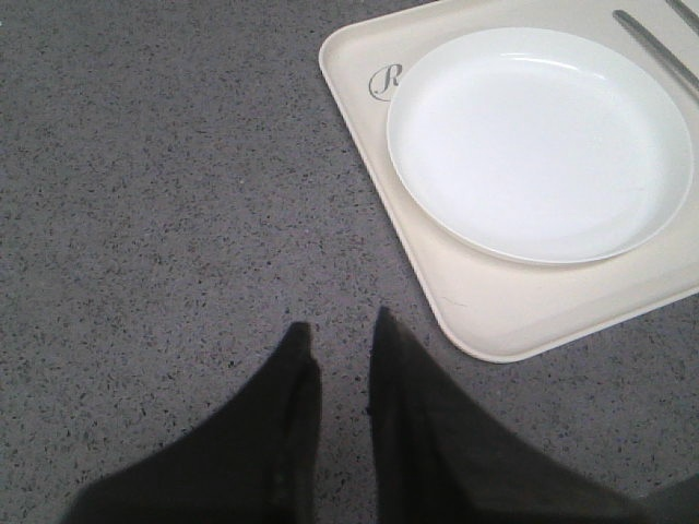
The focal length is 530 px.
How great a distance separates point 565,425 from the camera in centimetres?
26.6

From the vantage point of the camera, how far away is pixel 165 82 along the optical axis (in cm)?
39.0

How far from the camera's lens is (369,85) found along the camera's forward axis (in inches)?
15.00

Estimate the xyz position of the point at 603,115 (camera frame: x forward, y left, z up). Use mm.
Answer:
(362, -169, 82)

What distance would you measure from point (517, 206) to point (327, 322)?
136 mm

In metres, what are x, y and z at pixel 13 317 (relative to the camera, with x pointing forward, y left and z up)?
(0.302, 0.188, -0.044)

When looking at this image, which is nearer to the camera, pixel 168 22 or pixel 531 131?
pixel 531 131

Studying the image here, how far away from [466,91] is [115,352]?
0.28 m

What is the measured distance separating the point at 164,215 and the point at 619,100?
1.012 feet

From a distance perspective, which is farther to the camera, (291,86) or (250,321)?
(291,86)

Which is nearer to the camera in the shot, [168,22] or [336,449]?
[336,449]

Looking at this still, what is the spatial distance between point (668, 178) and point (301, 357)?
0.31m

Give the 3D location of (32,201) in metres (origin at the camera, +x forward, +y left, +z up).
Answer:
(0.341, 0.201, 0.023)

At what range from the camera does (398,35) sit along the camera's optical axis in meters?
0.41

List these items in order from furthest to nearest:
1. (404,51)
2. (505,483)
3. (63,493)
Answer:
1. (404,51)
2. (63,493)
3. (505,483)

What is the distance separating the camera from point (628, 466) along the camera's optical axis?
0.26 m

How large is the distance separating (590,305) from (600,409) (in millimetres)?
57

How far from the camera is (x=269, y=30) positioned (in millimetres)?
415

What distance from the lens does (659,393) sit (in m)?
0.27

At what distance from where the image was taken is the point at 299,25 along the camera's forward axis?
0.42m

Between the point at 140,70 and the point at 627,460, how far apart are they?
15.45 inches

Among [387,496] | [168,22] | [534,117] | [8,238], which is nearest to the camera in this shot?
[387,496]

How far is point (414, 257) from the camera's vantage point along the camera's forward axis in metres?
0.31
